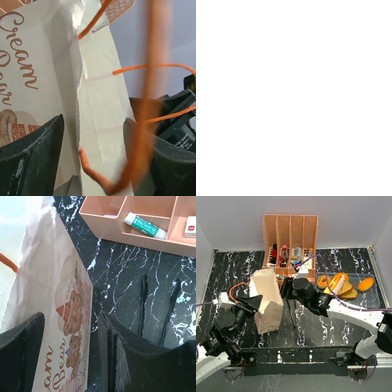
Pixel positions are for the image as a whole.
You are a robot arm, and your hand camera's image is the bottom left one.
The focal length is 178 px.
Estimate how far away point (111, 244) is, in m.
0.394
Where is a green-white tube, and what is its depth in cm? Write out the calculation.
Position in the image: (145, 225)
Edge pixels: (126, 216), (166, 238)
Apparent span = sqrt((166 - 126)^2 + (238 - 216)^2) = 46 px
Physical span ≈ 8.1 cm
Distance = focal length * physical span / apparent span = 178 * 8.1 / 46 = 31.3 cm
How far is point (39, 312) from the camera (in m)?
0.140
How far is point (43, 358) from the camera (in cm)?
16.0
